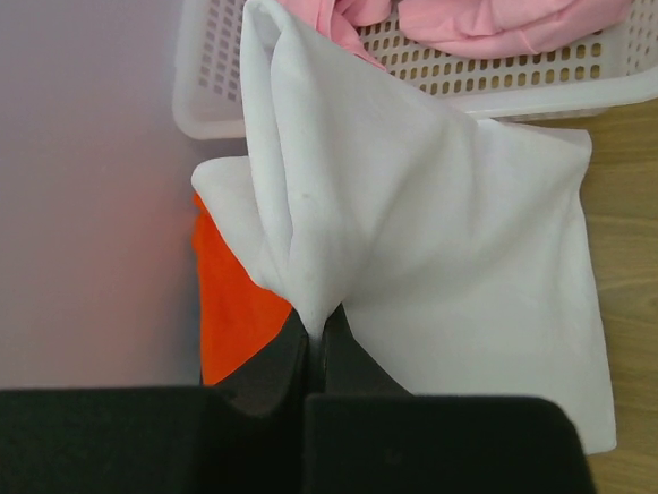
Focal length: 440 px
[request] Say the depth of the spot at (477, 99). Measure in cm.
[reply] approx. 23.9 cm
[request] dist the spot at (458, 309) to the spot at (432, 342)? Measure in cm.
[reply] approx. 2.1 cm
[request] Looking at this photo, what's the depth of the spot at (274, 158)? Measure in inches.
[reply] approx. 5.3 in
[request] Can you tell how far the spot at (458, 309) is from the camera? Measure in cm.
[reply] approx. 18.2 cm
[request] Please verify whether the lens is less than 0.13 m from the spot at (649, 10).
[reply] no
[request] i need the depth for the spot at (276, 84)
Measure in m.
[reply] approx. 0.129 m
